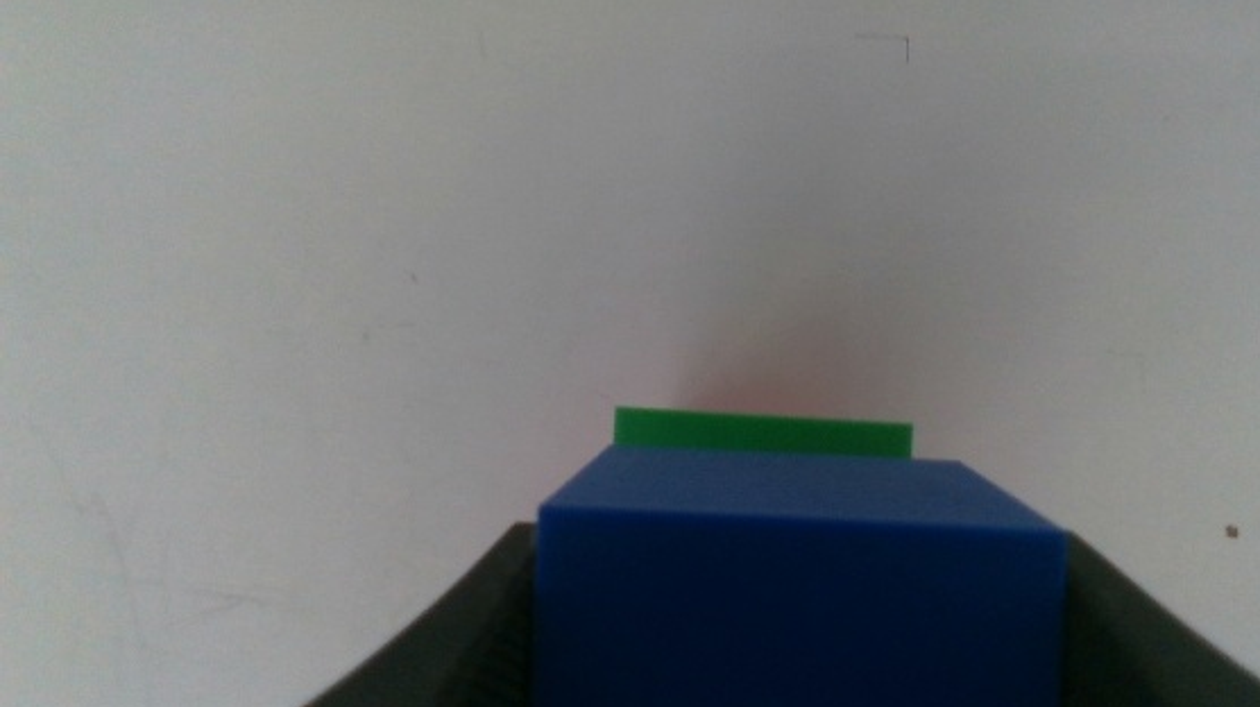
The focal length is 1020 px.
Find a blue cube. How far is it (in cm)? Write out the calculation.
Position in the image: (787, 594)
Opposite edges: (535, 592), (1063, 592)
Apparent span = 1063 - 535 = 528 px
Real span ~ 5.3 cm
Depth = focal length * real span / apparent span = 1020 * 5.3 / 528 = 10.2 cm
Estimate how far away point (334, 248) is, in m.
0.269
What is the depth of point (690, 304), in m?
0.269
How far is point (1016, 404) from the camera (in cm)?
26.8
